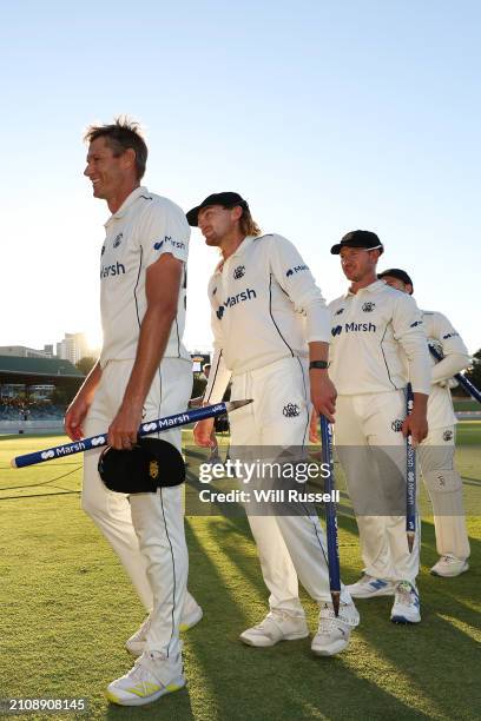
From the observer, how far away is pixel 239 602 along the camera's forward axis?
4082 mm

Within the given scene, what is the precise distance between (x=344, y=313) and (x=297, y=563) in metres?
1.83

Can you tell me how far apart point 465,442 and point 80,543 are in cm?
1615

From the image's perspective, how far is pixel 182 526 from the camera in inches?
118

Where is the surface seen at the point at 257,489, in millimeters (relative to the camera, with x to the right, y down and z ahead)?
(88, 665, 3531)

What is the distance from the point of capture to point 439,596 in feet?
14.1

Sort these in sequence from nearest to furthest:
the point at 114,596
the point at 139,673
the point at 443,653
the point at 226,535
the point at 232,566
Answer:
the point at 139,673 < the point at 443,653 < the point at 114,596 < the point at 232,566 < the point at 226,535

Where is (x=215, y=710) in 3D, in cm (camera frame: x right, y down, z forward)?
(-10, 133, 261)

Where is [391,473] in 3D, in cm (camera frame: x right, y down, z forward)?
(96, 71, 434)

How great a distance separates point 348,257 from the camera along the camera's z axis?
15.0 feet

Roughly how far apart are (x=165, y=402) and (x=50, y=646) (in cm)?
141

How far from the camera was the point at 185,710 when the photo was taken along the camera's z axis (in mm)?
2621

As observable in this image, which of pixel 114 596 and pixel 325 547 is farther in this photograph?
pixel 114 596

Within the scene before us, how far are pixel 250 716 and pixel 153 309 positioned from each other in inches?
63.3

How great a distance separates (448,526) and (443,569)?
0.34 meters

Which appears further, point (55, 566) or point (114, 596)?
point (55, 566)

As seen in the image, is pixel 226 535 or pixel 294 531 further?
pixel 226 535

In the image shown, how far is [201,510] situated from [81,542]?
2.20 m

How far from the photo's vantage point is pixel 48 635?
350 cm

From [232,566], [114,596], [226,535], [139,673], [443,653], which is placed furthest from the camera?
[226,535]

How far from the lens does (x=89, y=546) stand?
5727 mm

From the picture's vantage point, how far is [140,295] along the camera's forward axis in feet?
9.75

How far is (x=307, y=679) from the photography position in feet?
9.62
